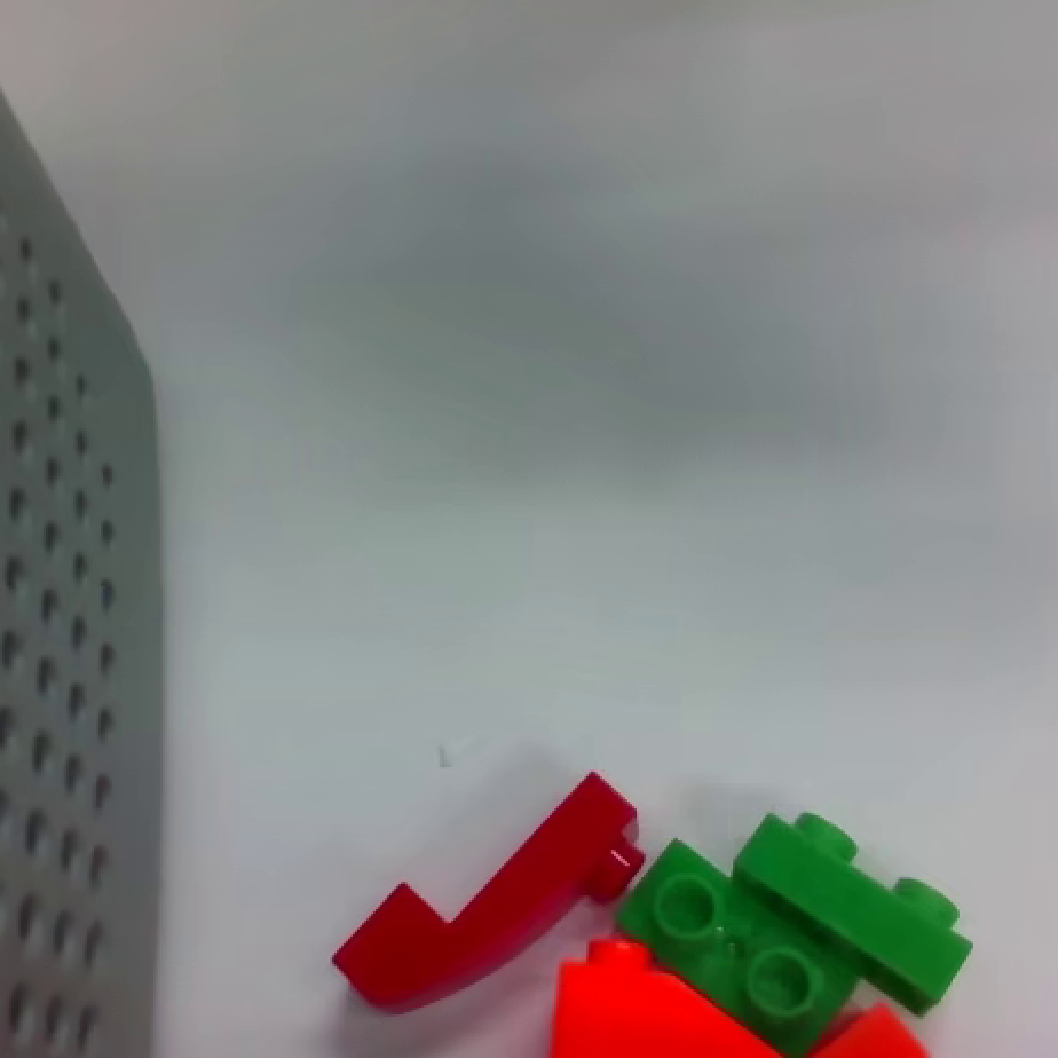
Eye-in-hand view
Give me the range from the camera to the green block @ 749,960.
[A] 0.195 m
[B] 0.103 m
[A] 0.195 m
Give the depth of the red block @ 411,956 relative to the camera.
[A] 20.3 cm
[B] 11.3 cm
[A] 20.3 cm
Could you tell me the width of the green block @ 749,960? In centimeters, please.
1.5 cm
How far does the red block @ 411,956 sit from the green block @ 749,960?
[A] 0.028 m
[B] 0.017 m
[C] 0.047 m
[C] 0.047 m
